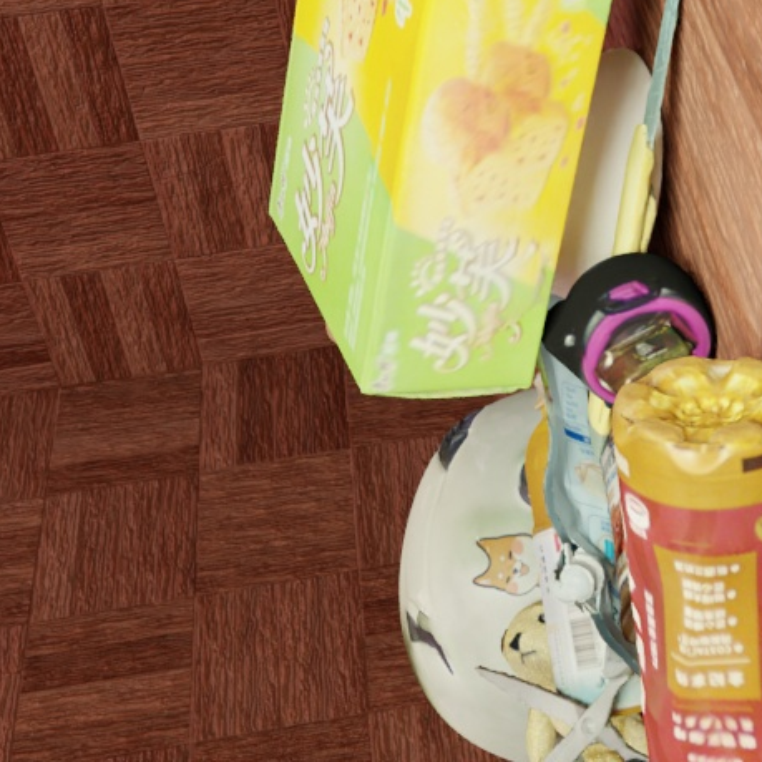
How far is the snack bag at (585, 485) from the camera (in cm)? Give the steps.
Edges: (544, 338), (635, 673)
True size ≈ 17.0 cm
Apparent size = sqrt((635 - 544)^2 + (673 - 338)^2) = 347 px
Focal length ≈ 1520 px
Distance from the camera = focal length * true size / apparent size = 1520 * 17.0 / 347 = 74.5 cm
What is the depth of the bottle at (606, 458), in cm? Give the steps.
Edges: (616, 294), (609, 608)
True size ≈ 14.0 cm
Apparent size = sqrt((616 - 609)^2 + (608 - 294)^2) = 314 px
Distance from the camera = focal length * true size / apparent size = 1520 * 14.0 / 314 = 67.8 cm
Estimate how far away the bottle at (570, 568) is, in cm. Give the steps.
Edges: (546, 375), (598, 705)
True size ≈ 18.6 cm
Apparent size = sqrt((598 - 546)^2 + (705 - 375)^2) = 334 px
Distance from the camera = focal length * true size / apparent size = 1520 * 18.6 / 334 = 84.6 cm
